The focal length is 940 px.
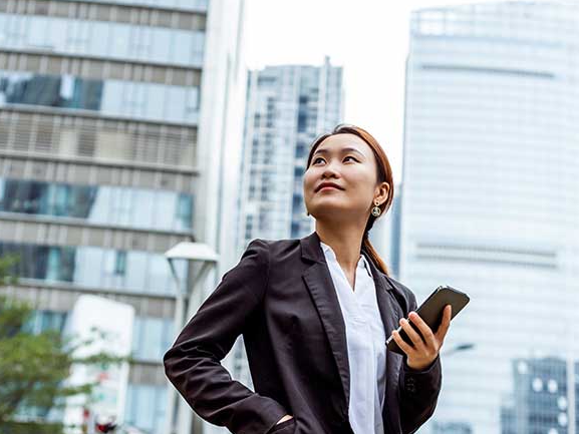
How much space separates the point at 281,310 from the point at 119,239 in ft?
108

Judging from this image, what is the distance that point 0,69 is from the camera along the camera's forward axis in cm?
3584

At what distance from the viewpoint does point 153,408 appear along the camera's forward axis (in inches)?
1270

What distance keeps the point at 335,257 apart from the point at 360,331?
21 centimetres

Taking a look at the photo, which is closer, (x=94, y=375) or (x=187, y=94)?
(x=94, y=375)

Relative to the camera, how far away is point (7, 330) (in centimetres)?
2086

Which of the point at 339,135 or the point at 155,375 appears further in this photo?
the point at 155,375

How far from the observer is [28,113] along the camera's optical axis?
117 feet

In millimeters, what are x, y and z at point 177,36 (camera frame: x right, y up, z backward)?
(-4344, 6985, -36212)

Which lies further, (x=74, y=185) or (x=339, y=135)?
(x=74, y=185)

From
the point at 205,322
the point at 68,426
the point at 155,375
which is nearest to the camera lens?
the point at 205,322

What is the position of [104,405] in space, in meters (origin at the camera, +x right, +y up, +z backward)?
(-4.18, -4.27, -21.30)

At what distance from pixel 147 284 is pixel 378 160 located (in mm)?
32003

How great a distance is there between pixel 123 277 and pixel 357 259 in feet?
106

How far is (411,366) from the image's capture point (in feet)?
6.37

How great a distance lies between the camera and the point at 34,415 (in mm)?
21660

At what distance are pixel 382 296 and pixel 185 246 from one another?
848cm

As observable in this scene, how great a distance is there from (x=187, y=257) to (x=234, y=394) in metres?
8.32

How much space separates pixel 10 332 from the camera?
855 inches

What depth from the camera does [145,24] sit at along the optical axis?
36260mm

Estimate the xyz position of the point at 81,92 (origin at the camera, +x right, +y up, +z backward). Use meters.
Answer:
(-7.96, 4.77, -35.83)

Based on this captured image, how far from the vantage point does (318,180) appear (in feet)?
6.77

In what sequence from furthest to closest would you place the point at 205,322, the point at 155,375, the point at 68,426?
1. the point at 155,375
2. the point at 68,426
3. the point at 205,322
